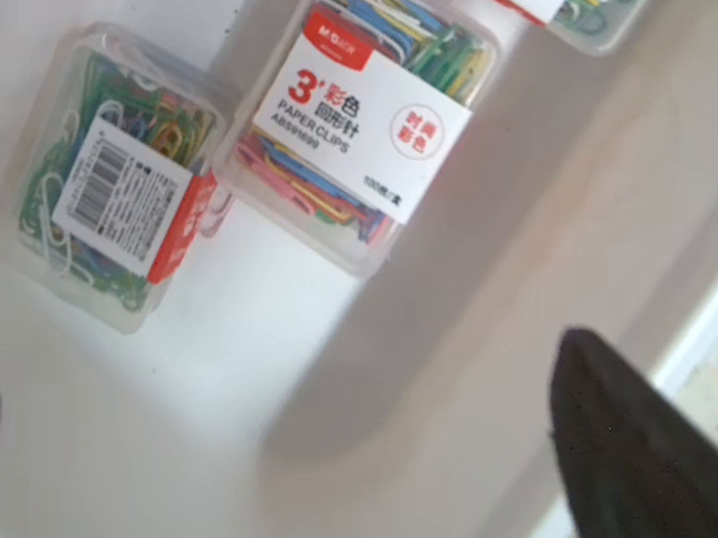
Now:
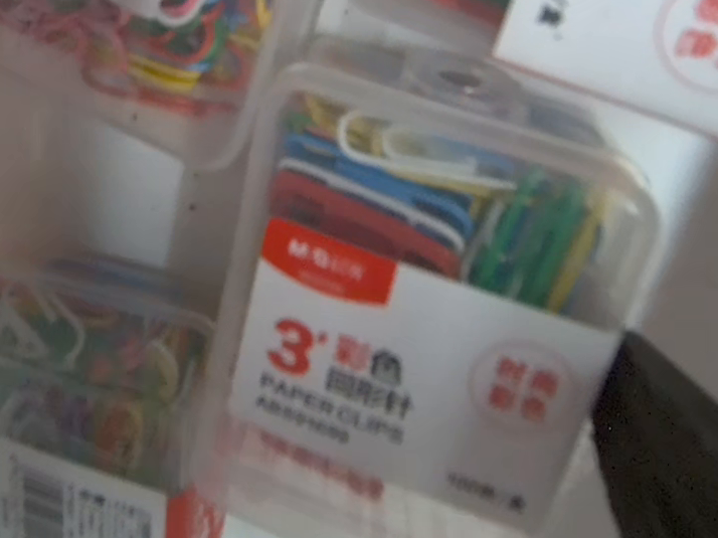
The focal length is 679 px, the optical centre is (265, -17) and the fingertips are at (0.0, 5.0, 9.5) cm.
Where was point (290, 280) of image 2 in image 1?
[314, 48]
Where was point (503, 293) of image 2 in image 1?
[422, 78]
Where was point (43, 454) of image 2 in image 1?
[123, 133]
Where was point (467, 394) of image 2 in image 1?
[388, 130]
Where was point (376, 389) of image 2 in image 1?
[341, 118]
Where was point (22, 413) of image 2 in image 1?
[109, 118]
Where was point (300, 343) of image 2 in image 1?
[308, 84]
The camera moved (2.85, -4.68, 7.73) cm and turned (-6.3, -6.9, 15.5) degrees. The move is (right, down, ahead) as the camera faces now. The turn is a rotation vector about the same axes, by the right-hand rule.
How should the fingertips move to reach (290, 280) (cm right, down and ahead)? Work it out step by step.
Same point in image 1: (314, 48)
Lens distortion: small
Corrected for the turn = (314, 48) rotated by (6.3, 6.9, -15.5) degrees = (402, -52)
Parallax in y = -52 - 280 = -332 px
Pixels from centre = -52 - (-17) = -35 px
Depth = (focal length * move down - pixels from centre * move ahead) / parallax = (679 * (-4.68) - (-35) * 7.73) / (-332) = (-3177.72 - (-270.55)) / (-332) = -2907.17 / (-332) = 8.8 cm
Right of the camera ≈ 0.3 cm
Down from the camera ≈ 3.6 cm
From the fingertips = (right, down, depth) - fingertips = (0.3, 3.6, 8.8) - (0.0, 5.0, 9.5) = (0.3, -1.4, -0.7) cm
Is that point where the fingertips would close? maybe
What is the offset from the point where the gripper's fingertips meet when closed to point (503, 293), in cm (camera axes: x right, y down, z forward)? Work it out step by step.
Same point in image 1: (422, 78)
Lens distortion: small
Corrected for the turn = (422, 78) rotated by (6.3, 6.9, -15.5) degrees = (519, -52)
Parallax in y = -52 - 293 = -345 px
Pixels from centre = -52 - (-17) = -35 px
Depth = (focal length * move down - pixels from centre * move ahead) / parallax = (679 * (-4.68) - (-35) * 7.73) / (-345) = (-3177.72 - (-270.55)) / (-345) = -2907.17 / (-345) = 8.4 cm
Right of the camera ≈ 2.9 cm
Down from the camera ≈ 3.6 cm
From the fingertips = (right, down, depth) - fingertips = (2.9, 3.6, 8.4) - (0.0, 5.0, 9.5) = (2.9, -1.4, -1.1) cm
Is that point where the fingertips would close? maybe
